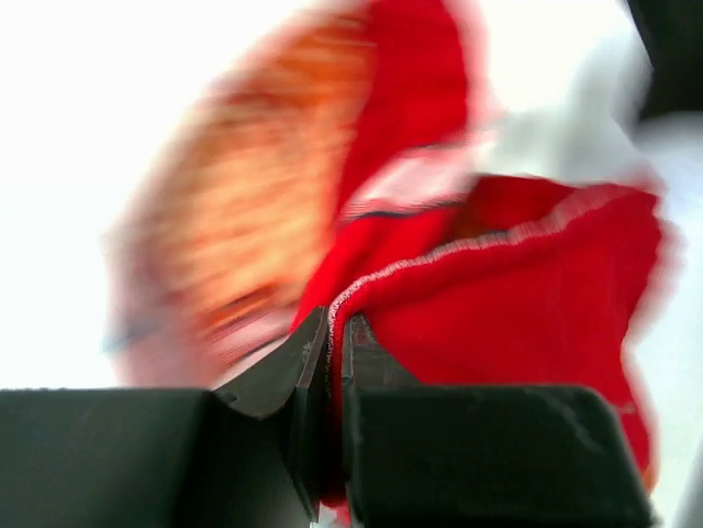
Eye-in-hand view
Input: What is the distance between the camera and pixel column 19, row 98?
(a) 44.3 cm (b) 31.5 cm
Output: a
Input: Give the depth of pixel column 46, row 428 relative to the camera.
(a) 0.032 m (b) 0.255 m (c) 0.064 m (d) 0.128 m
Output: a
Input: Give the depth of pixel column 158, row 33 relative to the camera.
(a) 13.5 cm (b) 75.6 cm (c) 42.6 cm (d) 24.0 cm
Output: c
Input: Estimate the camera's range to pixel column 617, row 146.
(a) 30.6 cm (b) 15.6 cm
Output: a
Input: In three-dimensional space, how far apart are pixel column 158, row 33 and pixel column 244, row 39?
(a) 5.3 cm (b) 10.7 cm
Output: b
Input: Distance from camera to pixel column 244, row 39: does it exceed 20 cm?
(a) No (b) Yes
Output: b
